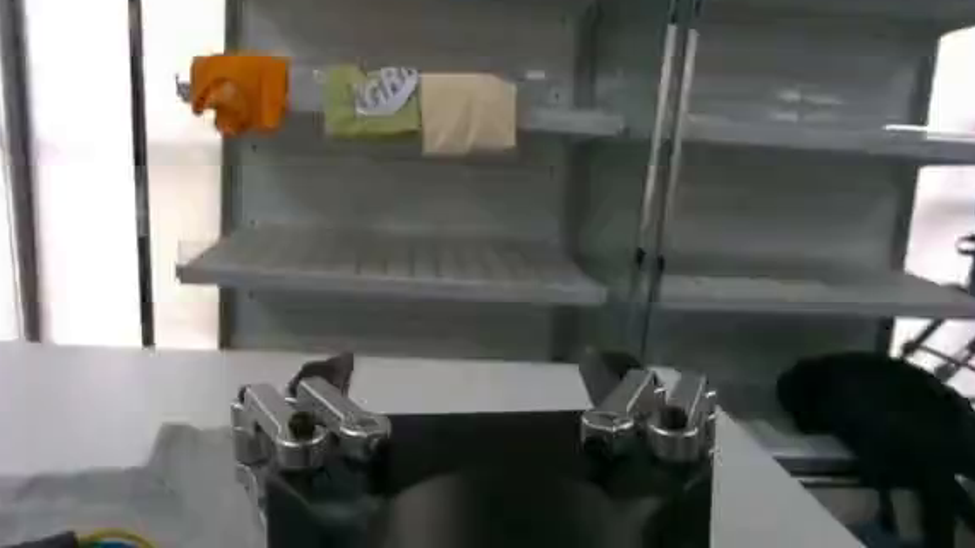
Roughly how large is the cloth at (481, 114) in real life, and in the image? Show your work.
Physical size ≈ 18.4 cm
Endpoints: (422, 114), (514, 114)
Apparent size = 514 − 422 = 92 px
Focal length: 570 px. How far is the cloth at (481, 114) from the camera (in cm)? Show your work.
Depth = focal length × physical size ÷ apparent size = 570 × 18.4 ÷ 92 = 114.0 cm
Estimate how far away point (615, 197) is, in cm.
124.6
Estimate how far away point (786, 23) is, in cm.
150.9
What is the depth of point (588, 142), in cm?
146.2
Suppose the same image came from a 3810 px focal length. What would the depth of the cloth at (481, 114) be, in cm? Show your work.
Depth = focal length × physical size ÷ apparent size = 3810 × 18.4 ÷ 92 = 762.0 cm
